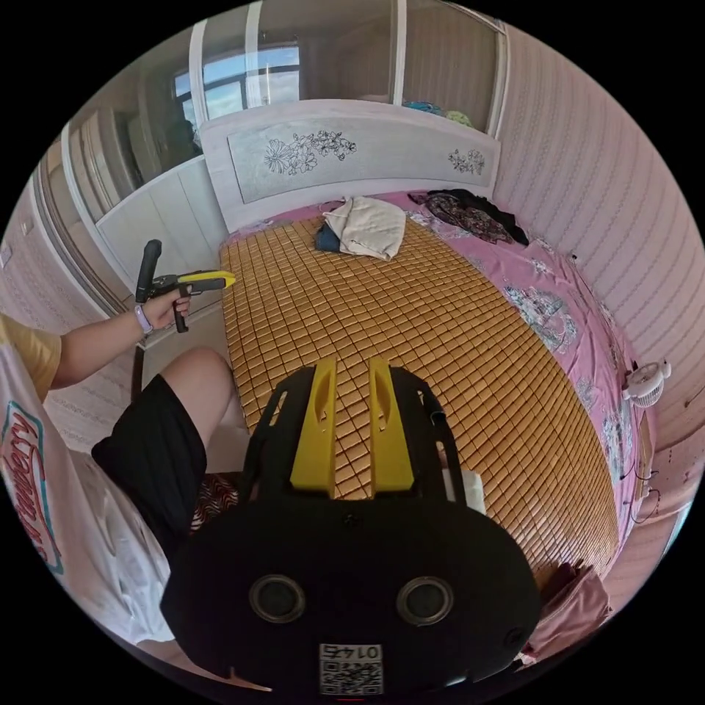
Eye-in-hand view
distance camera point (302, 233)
65.6 cm
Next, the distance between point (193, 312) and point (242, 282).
87.8 cm
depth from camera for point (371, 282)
53.0 cm
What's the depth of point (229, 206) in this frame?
61.6 cm
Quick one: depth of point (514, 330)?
47.9 cm
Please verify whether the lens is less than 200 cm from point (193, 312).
yes
